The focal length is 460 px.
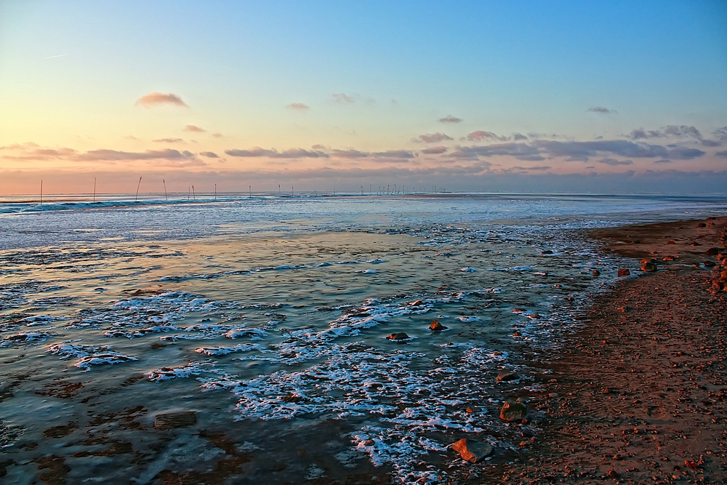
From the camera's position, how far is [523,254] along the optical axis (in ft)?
60.5

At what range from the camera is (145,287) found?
11828 mm

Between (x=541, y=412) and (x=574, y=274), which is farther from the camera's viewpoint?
(x=574, y=274)

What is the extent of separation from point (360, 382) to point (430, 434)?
1.53 meters

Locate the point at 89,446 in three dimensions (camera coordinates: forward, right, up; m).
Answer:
(4.42, -2.65, -1.96)

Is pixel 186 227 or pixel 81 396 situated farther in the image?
pixel 186 227

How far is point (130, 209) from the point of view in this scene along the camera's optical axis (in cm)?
6191

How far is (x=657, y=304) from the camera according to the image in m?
9.82

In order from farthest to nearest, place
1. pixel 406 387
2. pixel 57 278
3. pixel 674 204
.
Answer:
pixel 674 204 → pixel 57 278 → pixel 406 387

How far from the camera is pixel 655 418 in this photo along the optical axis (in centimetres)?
483

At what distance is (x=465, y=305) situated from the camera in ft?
33.0

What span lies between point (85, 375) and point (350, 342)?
3.83 meters

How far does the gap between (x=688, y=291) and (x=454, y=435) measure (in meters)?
9.40

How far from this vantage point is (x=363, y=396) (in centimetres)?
561

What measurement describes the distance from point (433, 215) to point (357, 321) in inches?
1612

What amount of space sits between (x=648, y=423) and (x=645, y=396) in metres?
0.74

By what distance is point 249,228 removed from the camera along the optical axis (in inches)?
1236

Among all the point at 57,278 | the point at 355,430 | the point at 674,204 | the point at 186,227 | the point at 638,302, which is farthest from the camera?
the point at 674,204

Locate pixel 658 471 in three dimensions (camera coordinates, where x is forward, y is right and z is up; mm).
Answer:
(3871, 2488, -1933)

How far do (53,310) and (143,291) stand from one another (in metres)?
2.19

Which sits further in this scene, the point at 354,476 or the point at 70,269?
the point at 70,269

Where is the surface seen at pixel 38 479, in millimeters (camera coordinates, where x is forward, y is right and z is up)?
(3898, -2759, -2015)

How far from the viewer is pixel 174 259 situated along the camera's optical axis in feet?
54.4
